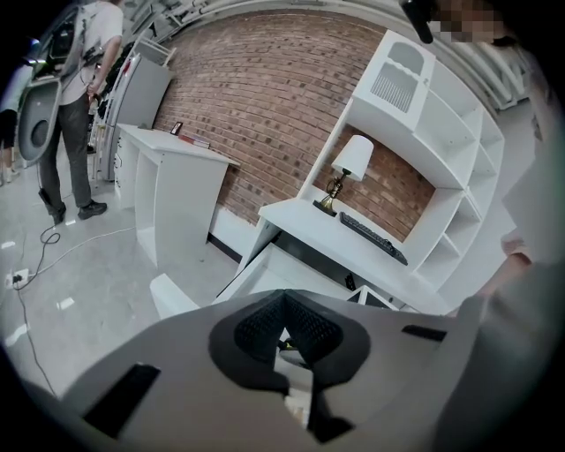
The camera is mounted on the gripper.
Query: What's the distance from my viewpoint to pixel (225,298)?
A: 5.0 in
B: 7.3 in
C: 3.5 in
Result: B
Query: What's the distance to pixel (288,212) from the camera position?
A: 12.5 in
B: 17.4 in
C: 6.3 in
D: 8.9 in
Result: A
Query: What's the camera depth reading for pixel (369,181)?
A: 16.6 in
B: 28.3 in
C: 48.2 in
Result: B
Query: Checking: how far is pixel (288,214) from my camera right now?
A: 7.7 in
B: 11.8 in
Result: B
